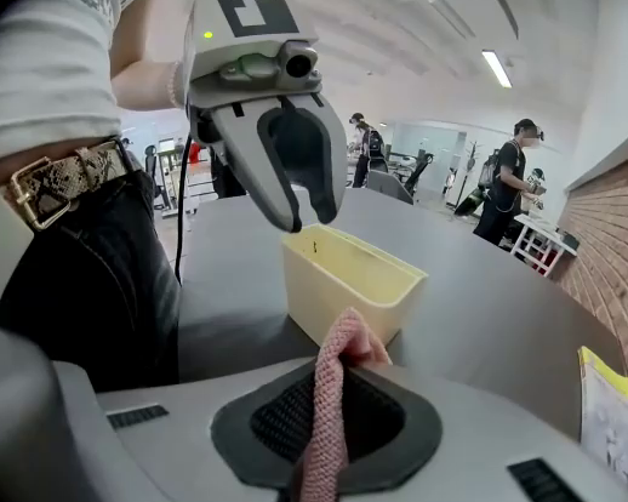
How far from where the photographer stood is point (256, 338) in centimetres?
19.1

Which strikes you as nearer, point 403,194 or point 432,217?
point 432,217

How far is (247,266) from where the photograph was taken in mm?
309

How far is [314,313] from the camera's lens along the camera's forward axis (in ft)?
0.565

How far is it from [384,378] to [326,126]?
166 millimetres

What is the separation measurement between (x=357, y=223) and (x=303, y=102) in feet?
1.304

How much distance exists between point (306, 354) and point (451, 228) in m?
0.618

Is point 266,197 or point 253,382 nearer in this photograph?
point 253,382

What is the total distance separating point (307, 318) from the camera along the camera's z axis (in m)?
0.186

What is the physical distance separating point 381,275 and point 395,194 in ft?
3.911

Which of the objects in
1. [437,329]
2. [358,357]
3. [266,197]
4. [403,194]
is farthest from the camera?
[403,194]

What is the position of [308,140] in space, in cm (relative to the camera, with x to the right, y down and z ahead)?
(-0.6, -8.9, 13.6)

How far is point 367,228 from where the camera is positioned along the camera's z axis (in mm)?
466

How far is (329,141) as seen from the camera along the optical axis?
0.129m

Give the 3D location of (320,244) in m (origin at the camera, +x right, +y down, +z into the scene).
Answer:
(0.007, -0.008, 0.206)

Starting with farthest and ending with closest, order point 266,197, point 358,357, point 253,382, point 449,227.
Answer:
point 449,227, point 266,197, point 358,357, point 253,382

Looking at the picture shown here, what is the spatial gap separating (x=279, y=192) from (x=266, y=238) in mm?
293

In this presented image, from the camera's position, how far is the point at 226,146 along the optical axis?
0.342 ft

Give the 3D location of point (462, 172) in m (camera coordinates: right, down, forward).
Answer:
(3.641, -2.053, 3.550)

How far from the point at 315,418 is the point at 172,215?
368.6 centimetres

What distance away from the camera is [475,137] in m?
3.020

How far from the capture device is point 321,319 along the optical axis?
16.7 centimetres

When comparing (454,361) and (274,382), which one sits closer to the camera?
(274,382)
